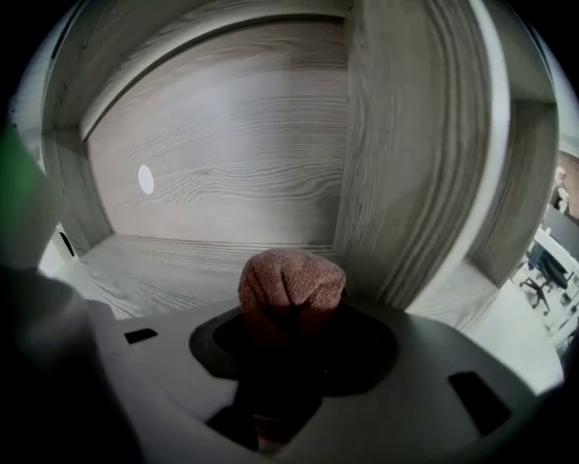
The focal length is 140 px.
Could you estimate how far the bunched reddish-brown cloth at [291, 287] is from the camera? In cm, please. Approximately 8.4 centimetres
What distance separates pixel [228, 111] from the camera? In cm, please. Approximately 11.4 centimetres
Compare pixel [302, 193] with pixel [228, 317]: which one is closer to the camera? Pixel [228, 317]
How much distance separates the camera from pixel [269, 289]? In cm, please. Approximately 8.3 centimetres
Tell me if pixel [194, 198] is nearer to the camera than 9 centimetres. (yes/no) No
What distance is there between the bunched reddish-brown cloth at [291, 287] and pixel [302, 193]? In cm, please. Approximately 10.9 centimetres
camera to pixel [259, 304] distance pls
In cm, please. Approximately 8.3 centimetres
